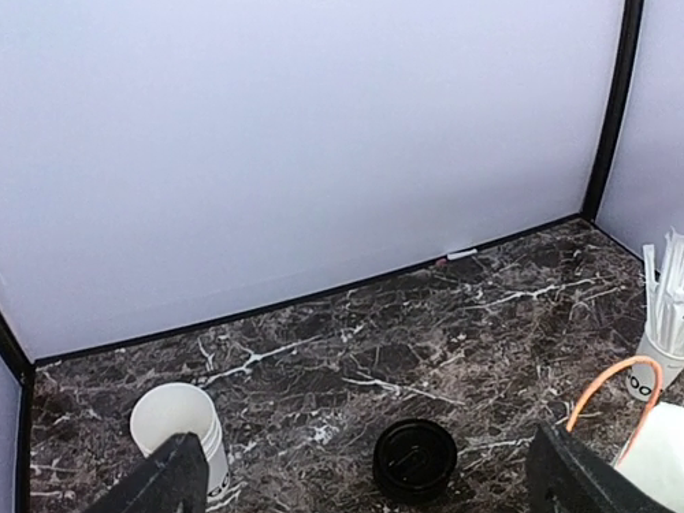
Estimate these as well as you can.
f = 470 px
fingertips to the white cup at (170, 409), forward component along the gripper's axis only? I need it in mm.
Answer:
233 mm.
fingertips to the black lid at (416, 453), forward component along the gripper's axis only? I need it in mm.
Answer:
258 mm.
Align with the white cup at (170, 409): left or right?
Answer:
Left.
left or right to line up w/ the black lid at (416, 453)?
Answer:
Right.
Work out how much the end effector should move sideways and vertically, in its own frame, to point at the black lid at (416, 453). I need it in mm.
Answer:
Right 61 mm / down 350 mm.
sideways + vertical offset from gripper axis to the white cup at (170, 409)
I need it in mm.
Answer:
Left 190 mm / down 262 mm.
